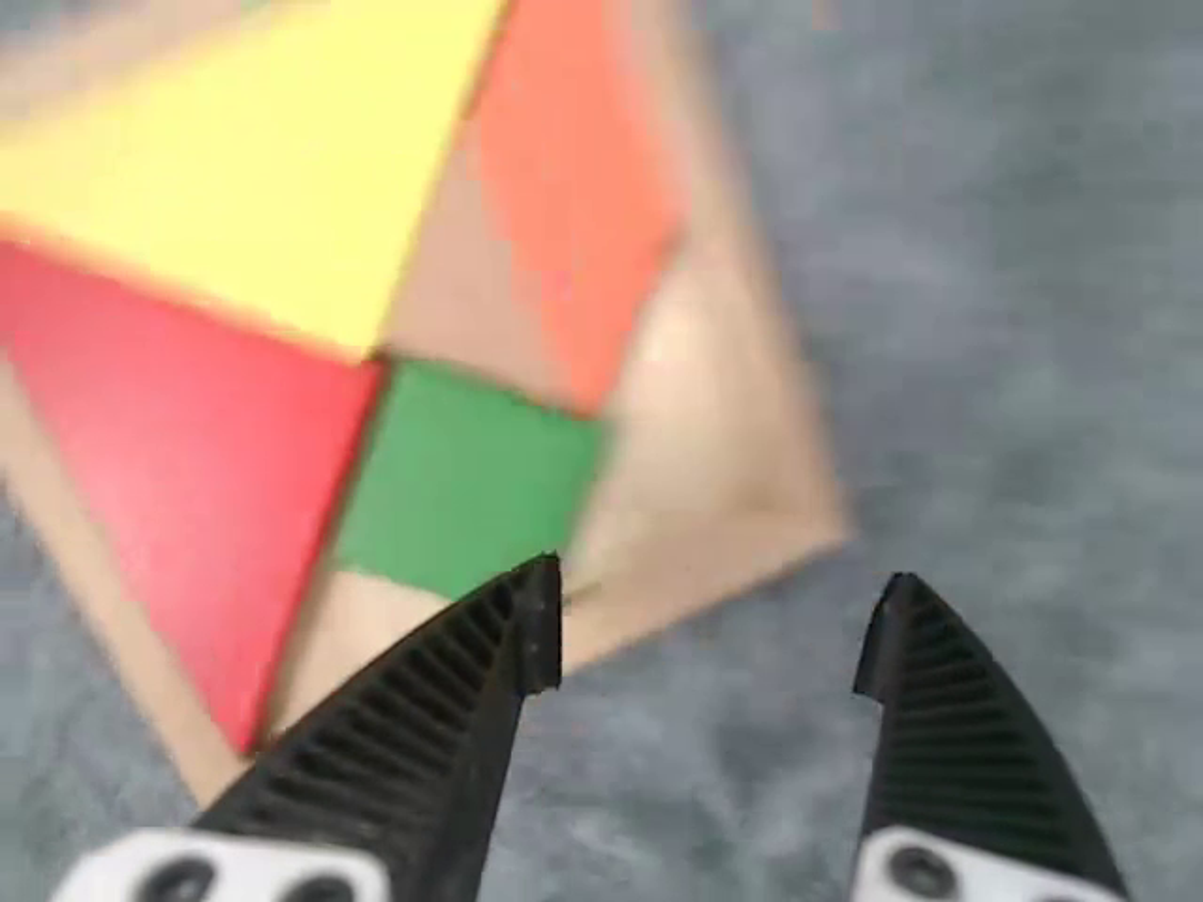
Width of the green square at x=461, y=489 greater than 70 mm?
No.
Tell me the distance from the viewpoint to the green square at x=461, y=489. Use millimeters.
142 mm.
